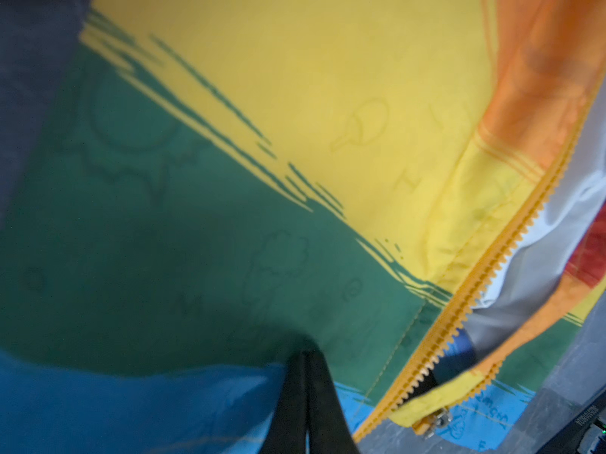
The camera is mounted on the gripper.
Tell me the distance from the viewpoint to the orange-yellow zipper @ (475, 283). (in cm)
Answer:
~10.0 cm
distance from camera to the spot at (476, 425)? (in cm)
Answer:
~16.1 cm
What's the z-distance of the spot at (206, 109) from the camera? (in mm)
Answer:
~53 mm
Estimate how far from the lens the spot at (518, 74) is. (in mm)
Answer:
~75 mm
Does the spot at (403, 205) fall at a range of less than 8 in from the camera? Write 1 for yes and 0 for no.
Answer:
1
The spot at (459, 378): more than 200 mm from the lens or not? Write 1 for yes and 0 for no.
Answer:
0
